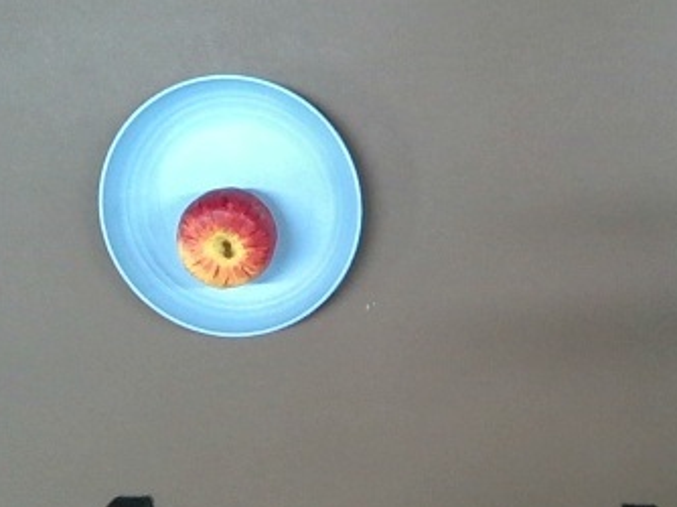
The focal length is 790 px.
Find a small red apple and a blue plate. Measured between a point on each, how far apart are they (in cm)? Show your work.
Small red apple: pixel (226, 238), depth ≈ 55.8 cm
Blue plate: pixel (221, 130), depth ≈ 60.2 cm
Difference across the image ≈ 8.5 cm
Depth difference = 60.2 - 55.8 = 4.4 cm
Total distance = sqrt(difference across the image^2 + depth difference^2) = sqrt(8.5^2 + 4.4^2) = 9.6 cm
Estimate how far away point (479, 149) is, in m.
0.61
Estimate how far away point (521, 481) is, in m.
0.66
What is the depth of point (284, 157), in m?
0.61
